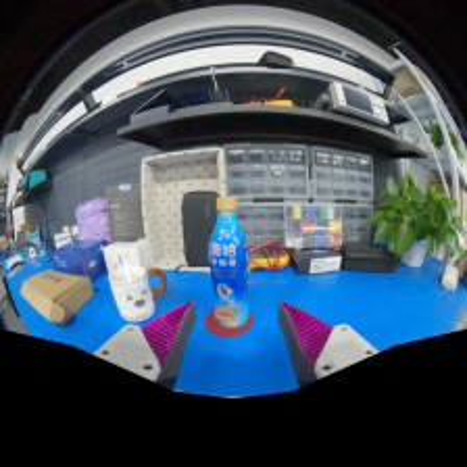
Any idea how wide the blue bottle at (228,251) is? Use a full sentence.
In reality, the blue bottle at (228,251) is 54 millimeters wide.
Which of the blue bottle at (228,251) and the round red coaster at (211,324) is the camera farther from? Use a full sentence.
Given the blue bottle at (228,251) and the round red coaster at (211,324), the farther one from the lens is the round red coaster.
